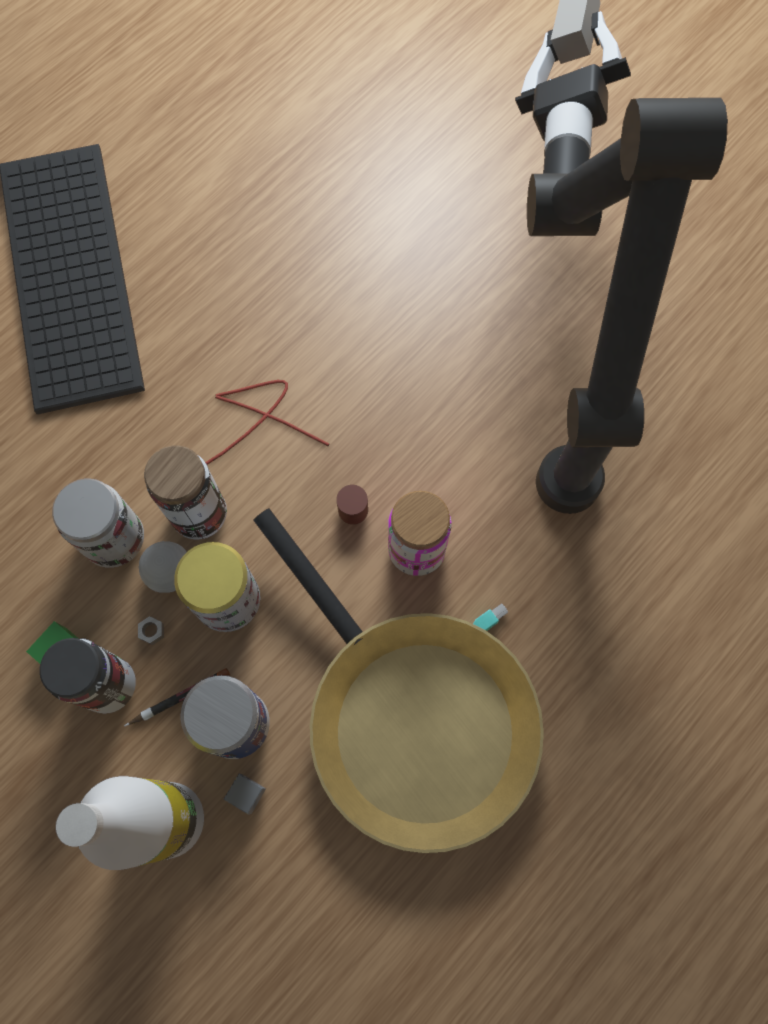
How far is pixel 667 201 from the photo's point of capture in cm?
69.9

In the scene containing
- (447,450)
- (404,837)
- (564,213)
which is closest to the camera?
(564,213)

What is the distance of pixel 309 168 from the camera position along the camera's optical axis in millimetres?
1218

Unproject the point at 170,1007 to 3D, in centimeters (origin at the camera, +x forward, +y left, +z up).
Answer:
(92.1, 21.0, -48.8)

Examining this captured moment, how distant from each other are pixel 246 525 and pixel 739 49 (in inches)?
36.81

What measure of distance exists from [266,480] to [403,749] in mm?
343

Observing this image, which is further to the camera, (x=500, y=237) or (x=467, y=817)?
(x=500, y=237)

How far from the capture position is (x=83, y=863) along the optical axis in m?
0.961

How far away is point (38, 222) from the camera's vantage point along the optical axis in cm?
117.8

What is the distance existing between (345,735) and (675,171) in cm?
63.3

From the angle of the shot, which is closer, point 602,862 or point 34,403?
point 602,862

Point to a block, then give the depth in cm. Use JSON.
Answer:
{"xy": [573, 29], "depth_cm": 98.7}

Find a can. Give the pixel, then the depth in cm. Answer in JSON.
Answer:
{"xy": [217, 586], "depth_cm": 93.7}

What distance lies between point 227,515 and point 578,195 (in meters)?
0.521

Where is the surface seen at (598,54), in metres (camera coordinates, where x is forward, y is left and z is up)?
(1.273, -0.292, 0.624)

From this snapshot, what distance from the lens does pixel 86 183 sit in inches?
46.91

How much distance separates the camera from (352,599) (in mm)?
1045

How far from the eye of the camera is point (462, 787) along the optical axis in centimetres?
97.9

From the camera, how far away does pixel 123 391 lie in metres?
1.109
